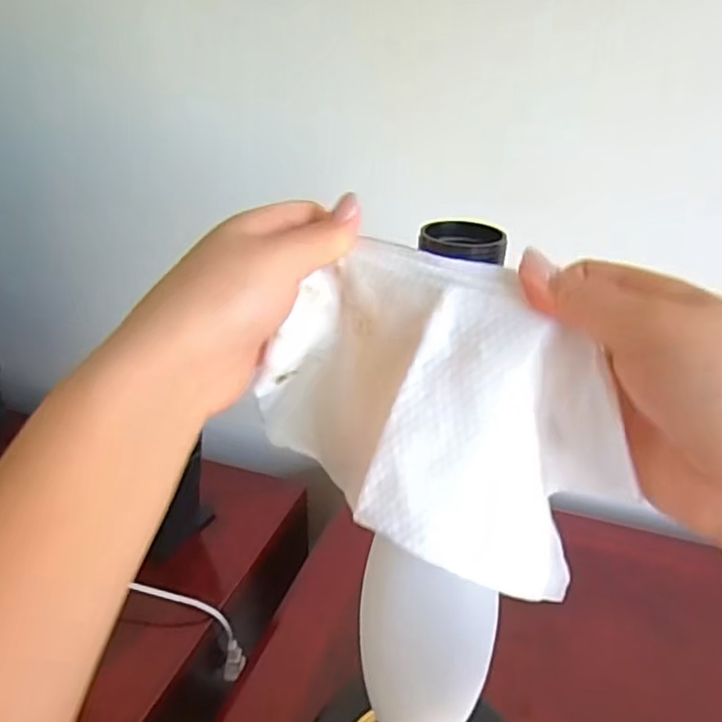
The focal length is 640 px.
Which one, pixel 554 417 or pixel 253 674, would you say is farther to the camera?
pixel 253 674

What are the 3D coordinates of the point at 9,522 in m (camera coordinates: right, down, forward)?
(-0.123, 0.057, 0.225)

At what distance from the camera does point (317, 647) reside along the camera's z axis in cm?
59.6

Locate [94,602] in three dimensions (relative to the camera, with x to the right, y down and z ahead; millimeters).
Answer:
(-100, 90, 240)

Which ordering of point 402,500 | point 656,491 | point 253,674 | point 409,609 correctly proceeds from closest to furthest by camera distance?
1. point 656,491
2. point 402,500
3. point 409,609
4. point 253,674

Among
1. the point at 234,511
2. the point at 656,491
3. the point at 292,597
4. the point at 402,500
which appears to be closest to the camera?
the point at 656,491

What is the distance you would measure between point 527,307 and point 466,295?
0.026 metres

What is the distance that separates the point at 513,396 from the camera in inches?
9.64

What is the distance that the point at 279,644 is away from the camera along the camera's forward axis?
60.0 centimetres

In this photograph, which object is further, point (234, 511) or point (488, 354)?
point (234, 511)

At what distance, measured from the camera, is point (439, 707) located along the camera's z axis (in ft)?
1.357

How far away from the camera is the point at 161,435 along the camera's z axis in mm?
245

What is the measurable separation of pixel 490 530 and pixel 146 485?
0.439 ft

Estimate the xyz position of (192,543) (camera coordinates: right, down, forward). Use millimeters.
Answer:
(-193, 210, 736)

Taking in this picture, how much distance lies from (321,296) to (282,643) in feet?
1.391

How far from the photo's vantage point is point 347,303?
0.300 meters

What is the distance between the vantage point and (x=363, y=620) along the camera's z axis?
15.50 inches

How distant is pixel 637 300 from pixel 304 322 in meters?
0.148

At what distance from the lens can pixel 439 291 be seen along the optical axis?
0.871 ft

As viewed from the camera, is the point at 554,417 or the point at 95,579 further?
the point at 554,417

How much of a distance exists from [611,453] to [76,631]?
0.210 metres

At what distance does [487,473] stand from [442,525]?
27 millimetres

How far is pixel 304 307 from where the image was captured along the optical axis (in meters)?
0.300
